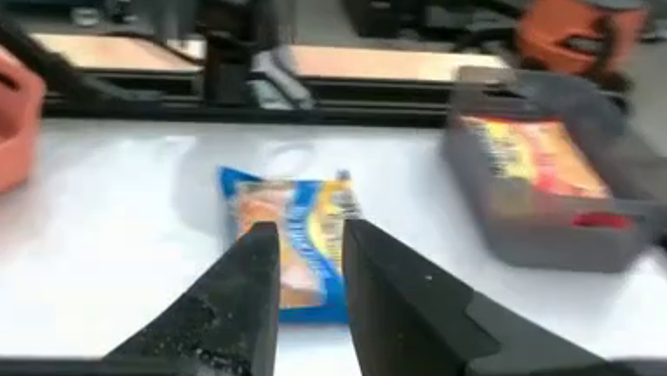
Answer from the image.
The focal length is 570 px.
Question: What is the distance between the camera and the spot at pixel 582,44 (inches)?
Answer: Around 100.0 inches.

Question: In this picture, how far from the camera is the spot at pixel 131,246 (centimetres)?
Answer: The depth is 40.6 centimetres.

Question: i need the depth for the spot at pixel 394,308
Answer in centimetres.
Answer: Approximately 8.0 centimetres.

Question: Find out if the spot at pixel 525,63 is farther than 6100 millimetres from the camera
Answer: Nope.

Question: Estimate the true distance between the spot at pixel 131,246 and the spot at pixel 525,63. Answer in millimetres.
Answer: Estimated: 2650 millimetres.

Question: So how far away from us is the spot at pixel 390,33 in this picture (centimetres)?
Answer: The spot at pixel 390,33 sits about 291.2 centimetres away.

